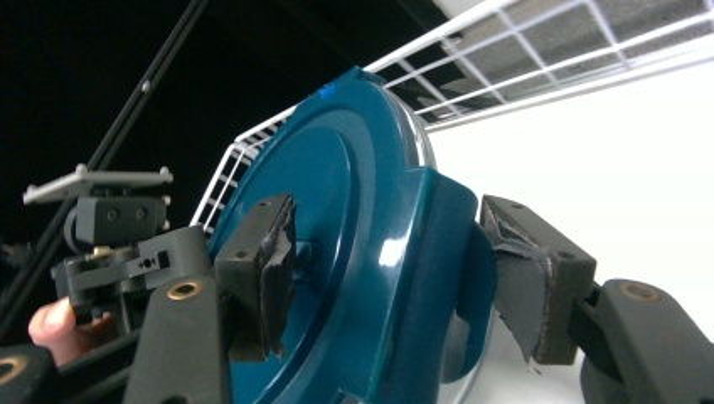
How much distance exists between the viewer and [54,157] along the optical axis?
0.859m

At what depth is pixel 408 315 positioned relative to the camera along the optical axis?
0.072 metres

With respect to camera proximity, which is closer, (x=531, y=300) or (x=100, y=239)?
(x=531, y=300)

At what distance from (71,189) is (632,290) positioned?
0.270 meters

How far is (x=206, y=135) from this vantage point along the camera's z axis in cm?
108.7

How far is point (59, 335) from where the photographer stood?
182 mm

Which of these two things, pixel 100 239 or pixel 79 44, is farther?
pixel 79 44

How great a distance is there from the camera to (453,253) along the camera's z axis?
7.8cm

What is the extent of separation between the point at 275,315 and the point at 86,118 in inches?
40.85

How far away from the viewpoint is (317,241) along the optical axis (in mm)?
104

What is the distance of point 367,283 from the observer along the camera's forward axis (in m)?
0.080

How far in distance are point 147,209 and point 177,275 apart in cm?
9.9

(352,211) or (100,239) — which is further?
(100,239)

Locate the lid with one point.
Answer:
[337,192]

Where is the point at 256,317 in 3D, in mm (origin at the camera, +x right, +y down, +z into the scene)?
(-19, 22, 71)

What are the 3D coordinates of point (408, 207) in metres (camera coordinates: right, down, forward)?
(0.011, 0.001, 0.079)

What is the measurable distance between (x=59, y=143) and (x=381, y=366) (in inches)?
42.17

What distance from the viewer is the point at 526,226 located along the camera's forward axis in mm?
79
